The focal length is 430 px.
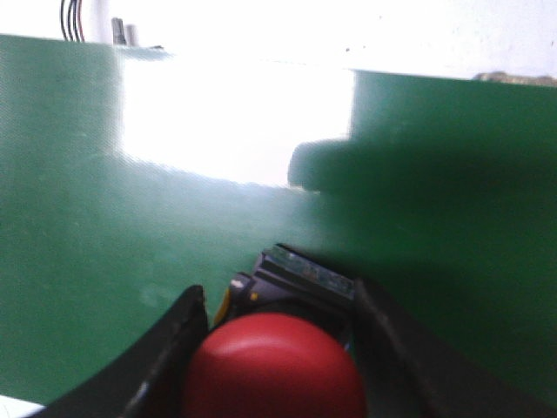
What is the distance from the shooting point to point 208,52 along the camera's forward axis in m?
0.237

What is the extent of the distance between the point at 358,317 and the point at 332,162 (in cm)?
6.8

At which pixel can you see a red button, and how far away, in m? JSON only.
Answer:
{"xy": [274, 367], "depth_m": 0.082}

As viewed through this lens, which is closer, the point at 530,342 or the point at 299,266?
the point at 299,266

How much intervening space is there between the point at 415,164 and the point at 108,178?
0.384 feet

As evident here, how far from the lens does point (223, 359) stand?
80mm

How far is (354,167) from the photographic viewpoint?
0.511 ft

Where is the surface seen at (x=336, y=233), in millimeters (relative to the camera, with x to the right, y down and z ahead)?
(22, 13, 158)

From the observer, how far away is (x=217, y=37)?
23.6cm

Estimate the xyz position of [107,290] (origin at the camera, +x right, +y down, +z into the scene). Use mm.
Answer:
(-68, 37, 173)

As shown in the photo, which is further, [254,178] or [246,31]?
[246,31]

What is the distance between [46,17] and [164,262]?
171 mm

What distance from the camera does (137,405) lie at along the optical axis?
0.211ft

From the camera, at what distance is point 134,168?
16.8cm

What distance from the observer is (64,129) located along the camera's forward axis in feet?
0.563

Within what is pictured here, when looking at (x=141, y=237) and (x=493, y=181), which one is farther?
(x=141, y=237)

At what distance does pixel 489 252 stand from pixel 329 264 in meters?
0.056

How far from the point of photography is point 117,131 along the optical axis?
0.553ft
